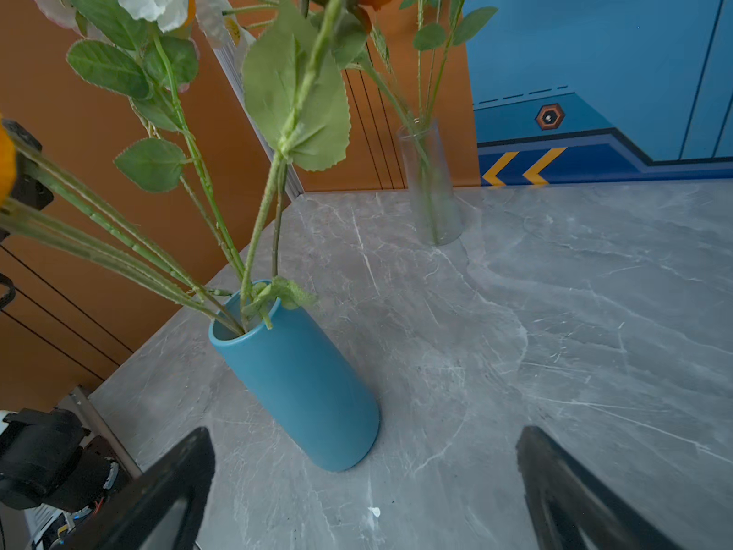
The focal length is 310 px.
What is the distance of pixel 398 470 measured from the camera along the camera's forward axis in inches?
13.50

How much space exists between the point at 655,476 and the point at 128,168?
46.4 cm

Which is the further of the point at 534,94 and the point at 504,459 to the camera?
the point at 534,94

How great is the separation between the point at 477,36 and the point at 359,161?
398mm

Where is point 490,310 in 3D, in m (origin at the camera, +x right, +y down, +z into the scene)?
(0.178, 0.047, 0.443)

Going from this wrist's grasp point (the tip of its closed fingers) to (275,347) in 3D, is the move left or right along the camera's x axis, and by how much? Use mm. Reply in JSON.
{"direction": "left", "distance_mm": 72}

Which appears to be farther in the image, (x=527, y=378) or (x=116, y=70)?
(x=527, y=378)

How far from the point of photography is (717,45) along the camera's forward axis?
409 millimetres

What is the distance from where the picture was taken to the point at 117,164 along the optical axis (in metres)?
0.18

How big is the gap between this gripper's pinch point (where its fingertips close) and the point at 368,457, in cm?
30.6

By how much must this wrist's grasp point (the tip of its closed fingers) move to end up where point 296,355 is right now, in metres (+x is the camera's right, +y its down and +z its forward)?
(-0.058, 0.016, 0.170)

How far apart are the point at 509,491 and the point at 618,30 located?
0.60m

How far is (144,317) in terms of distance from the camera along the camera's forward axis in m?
0.75

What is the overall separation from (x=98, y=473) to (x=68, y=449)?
69 millimetres

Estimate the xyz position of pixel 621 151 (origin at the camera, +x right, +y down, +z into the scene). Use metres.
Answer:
(0.449, -0.205, 0.538)

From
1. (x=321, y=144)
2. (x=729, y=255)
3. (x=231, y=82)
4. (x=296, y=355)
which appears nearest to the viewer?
(x=321, y=144)

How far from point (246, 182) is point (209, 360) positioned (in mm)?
539

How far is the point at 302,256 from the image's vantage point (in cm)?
72.6

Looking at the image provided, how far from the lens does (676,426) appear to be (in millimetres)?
288

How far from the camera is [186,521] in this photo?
0.08 metres

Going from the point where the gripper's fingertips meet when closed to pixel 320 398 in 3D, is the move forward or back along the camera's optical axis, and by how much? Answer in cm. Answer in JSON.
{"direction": "forward", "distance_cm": 19.8}

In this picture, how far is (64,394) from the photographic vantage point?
658mm

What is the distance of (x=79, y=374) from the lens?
673 millimetres

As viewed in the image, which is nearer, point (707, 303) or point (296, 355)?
point (296, 355)

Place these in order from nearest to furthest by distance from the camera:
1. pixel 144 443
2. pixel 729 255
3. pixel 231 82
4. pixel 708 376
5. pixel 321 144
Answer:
1. pixel 321 144
2. pixel 708 376
3. pixel 729 255
4. pixel 144 443
5. pixel 231 82

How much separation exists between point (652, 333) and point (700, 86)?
369 millimetres

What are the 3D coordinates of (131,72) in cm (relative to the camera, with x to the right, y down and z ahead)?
(-16.3, -13.2, 20.9)
